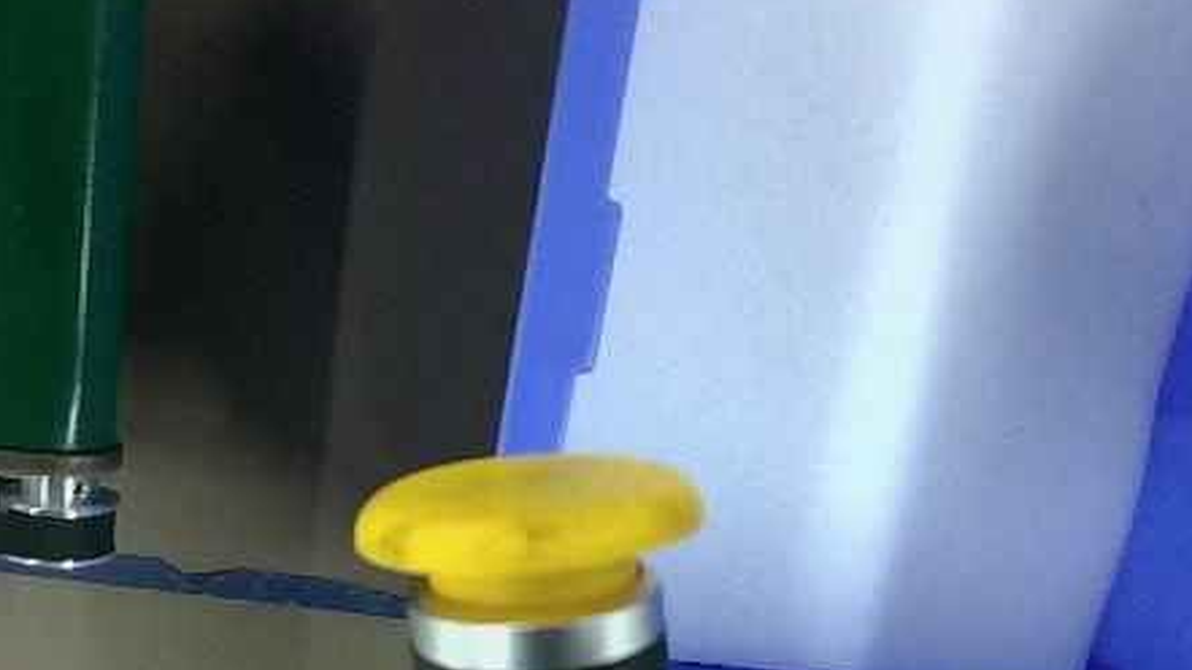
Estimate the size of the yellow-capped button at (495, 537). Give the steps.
Actual size: about 3.9 cm
Endpoints: (355, 537), (682, 537)
Size in the image = 682 - 355 = 327 px
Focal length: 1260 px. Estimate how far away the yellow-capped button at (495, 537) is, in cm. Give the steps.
Depth = focal length * actual size / size in the image = 1260 * 3.9 / 327 = 15.0 cm
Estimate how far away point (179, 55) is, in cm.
33.6
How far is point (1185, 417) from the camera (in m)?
0.331
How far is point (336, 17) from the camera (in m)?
0.335
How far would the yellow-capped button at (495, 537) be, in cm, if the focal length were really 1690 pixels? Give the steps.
Depth = focal length * actual size / size in the image = 1690 * 3.9 / 327 = 20.2 cm
